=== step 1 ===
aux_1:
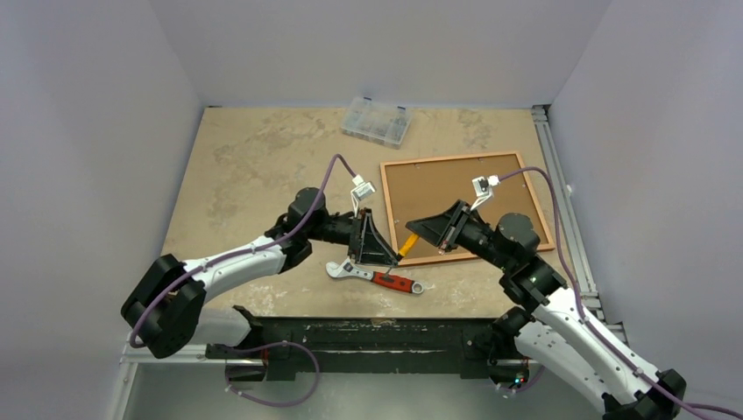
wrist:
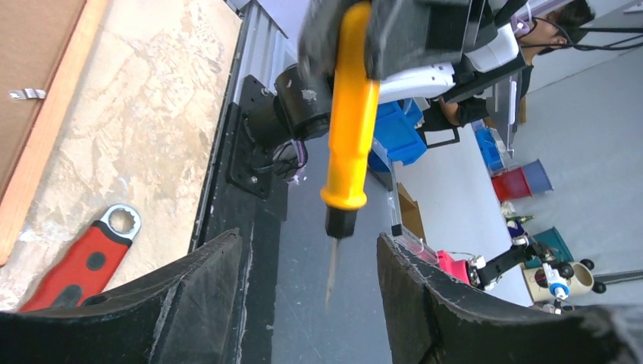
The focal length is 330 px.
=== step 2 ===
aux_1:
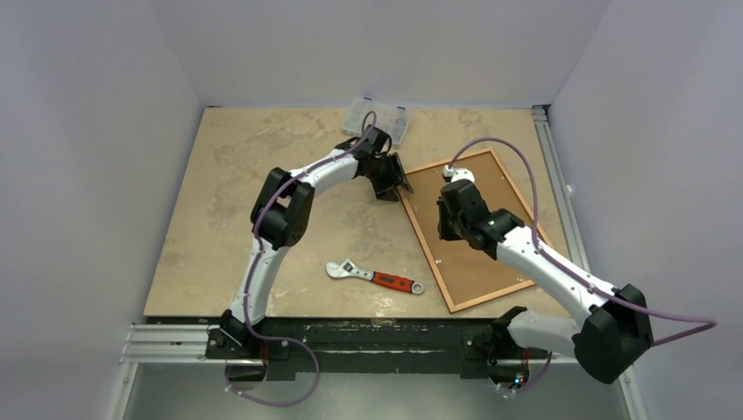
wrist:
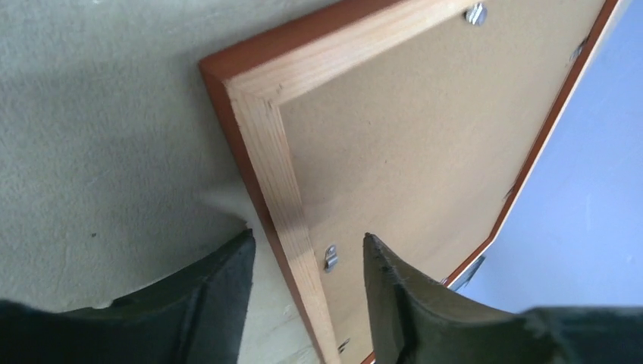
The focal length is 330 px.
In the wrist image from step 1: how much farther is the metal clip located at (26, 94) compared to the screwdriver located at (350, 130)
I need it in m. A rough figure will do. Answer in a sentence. The range offset of the metal clip located at (26, 94) beyond the screwdriver located at (350, 130) is 0.12 metres.
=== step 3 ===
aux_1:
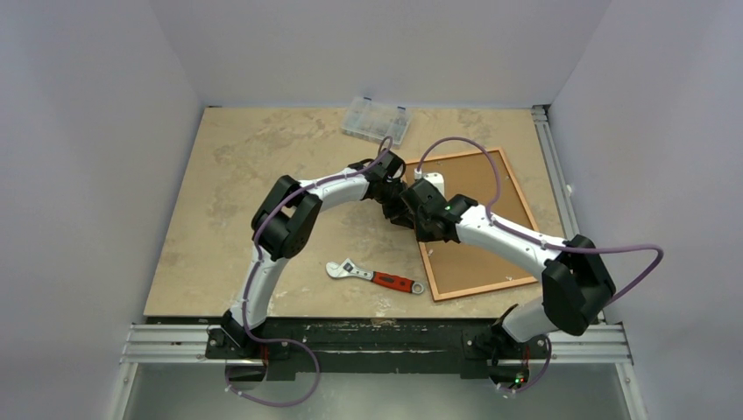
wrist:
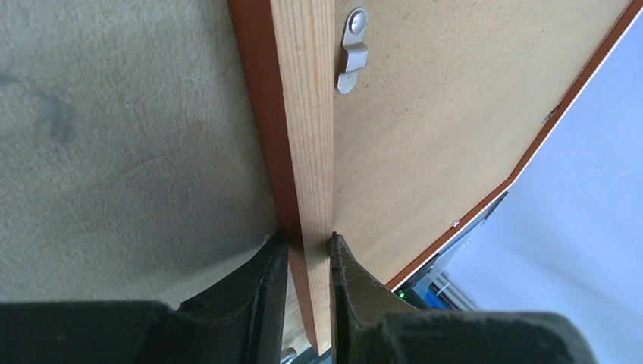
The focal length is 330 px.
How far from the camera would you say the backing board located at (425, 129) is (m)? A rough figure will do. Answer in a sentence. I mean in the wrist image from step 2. The camera sees the backing board located at (425, 129) at a depth of 0.18 metres.
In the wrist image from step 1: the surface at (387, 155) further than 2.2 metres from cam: No
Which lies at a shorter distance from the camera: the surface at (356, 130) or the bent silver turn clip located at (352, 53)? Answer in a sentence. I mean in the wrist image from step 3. In the depth comparison of the surface at (356, 130) and the bent silver turn clip located at (352, 53), the closer one is the bent silver turn clip located at (352, 53).
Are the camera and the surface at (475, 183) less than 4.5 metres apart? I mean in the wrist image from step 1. Yes
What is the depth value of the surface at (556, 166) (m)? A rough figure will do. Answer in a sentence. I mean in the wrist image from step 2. The estimated depth of the surface at (556, 166) from the camera is 0.51 metres.
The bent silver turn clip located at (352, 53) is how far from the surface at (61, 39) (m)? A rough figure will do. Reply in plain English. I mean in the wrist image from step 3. Straight-line distance, the surface at (61, 39) to the bent silver turn clip located at (352, 53): 0.06 metres.
